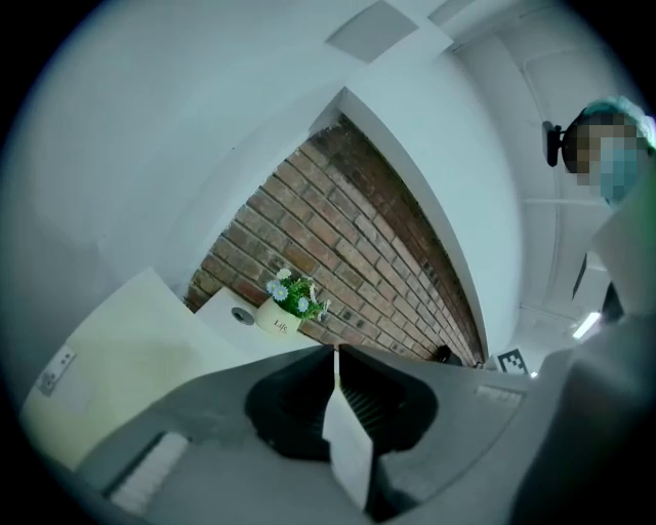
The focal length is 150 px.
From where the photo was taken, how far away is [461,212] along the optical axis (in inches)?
19.27

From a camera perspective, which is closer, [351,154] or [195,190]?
[195,190]

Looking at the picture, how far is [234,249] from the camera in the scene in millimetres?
404

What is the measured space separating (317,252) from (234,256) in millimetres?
252

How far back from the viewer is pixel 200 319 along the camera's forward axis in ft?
0.770

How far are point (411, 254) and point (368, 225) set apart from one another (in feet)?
0.836

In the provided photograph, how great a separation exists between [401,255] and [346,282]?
0.867 ft

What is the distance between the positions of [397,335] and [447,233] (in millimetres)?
520

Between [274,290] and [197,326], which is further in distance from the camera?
[274,290]

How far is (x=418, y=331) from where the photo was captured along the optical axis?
73.8cm

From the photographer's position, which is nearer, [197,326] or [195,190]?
[197,326]

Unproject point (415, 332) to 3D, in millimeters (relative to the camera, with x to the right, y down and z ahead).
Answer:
(457, 362, 729)

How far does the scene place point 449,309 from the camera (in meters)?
0.818

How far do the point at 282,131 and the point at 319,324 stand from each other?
0.588 m

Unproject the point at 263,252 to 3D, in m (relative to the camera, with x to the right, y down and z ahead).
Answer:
(-0.195, -0.037, 0.435)

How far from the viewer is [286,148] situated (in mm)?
380

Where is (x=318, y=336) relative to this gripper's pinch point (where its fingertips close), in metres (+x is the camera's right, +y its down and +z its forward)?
(-0.052, 0.211, 0.428)

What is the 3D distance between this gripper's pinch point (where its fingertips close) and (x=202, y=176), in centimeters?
32.0

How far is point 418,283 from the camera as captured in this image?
2.206 feet

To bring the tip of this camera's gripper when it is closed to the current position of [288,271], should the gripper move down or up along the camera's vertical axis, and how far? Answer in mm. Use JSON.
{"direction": "up", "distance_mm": 38}

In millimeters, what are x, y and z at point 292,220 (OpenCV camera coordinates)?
(-113, -133, 448)

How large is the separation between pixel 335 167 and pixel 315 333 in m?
0.581

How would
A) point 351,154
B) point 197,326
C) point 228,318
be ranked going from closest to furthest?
point 197,326 < point 228,318 < point 351,154

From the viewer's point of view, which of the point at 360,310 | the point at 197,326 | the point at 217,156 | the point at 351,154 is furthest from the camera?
the point at 360,310

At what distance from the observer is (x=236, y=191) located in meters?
0.331

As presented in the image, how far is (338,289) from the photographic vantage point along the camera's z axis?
21.11 inches

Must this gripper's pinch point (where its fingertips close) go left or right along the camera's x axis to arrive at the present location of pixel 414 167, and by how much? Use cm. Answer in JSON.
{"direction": "right", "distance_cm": 25.8}
